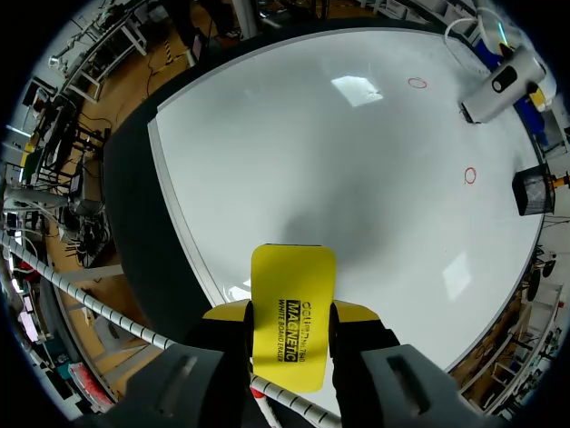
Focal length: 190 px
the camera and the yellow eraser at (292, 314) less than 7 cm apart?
No.

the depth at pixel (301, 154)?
19 cm.

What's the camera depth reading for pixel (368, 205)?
18 cm.

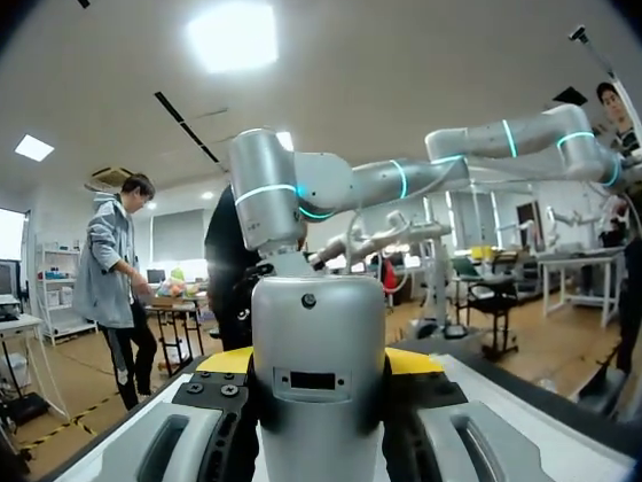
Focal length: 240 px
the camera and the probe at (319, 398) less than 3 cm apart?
No.

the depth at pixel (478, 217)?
431 cm.

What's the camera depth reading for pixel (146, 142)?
228 cm.

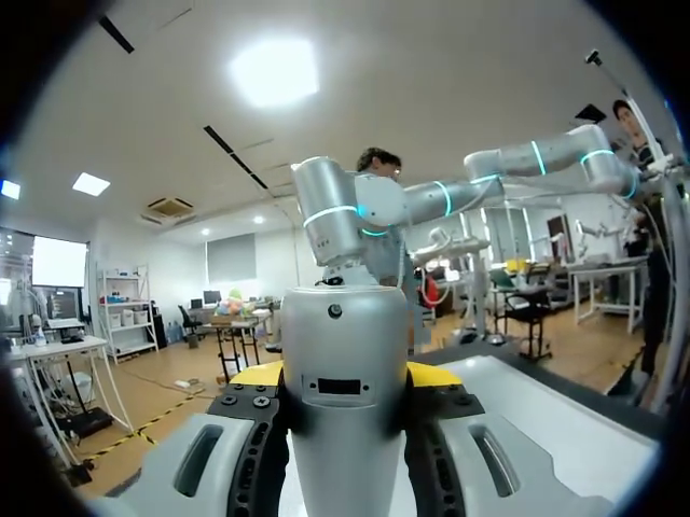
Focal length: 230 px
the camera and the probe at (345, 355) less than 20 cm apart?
Yes.

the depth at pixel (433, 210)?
50 cm.

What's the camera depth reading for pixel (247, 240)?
478 cm.

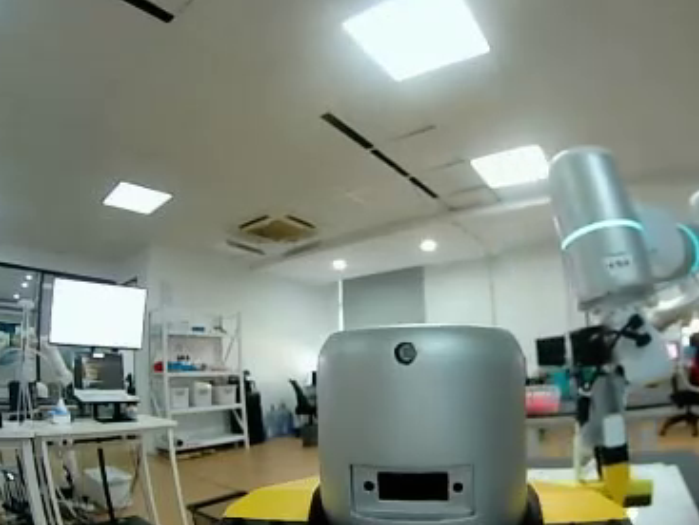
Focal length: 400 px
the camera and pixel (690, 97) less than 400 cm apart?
Yes.

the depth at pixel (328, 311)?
630 cm.

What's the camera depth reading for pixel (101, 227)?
413 cm.

